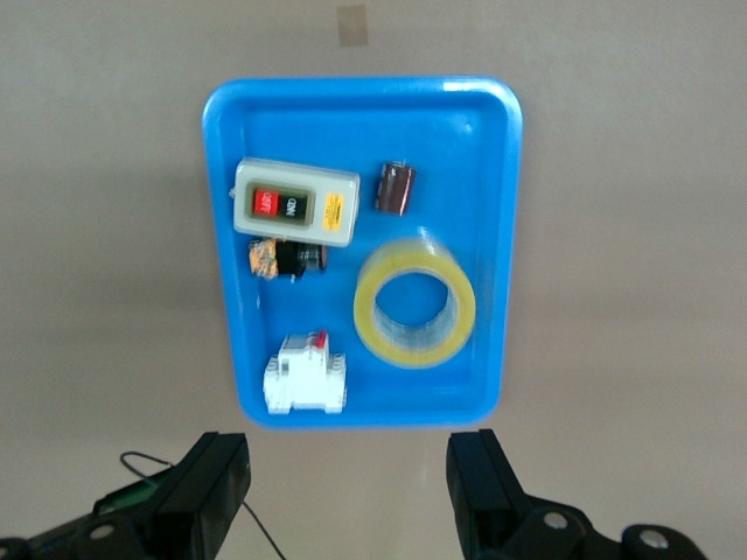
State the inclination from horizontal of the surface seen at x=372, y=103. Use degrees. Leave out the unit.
58
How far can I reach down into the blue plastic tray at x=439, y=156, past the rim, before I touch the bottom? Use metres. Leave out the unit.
0.029
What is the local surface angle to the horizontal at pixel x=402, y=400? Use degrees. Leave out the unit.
58
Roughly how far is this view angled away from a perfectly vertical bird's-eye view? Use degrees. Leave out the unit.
19
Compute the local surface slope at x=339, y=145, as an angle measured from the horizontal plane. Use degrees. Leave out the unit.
0
